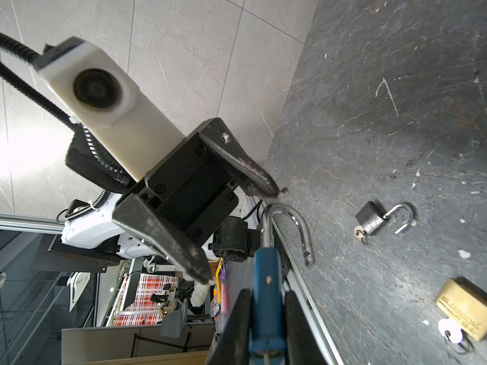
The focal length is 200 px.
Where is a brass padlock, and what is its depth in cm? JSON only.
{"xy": [461, 304], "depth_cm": 16.8}
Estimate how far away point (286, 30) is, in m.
0.619
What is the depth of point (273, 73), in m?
0.656
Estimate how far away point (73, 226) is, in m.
0.342
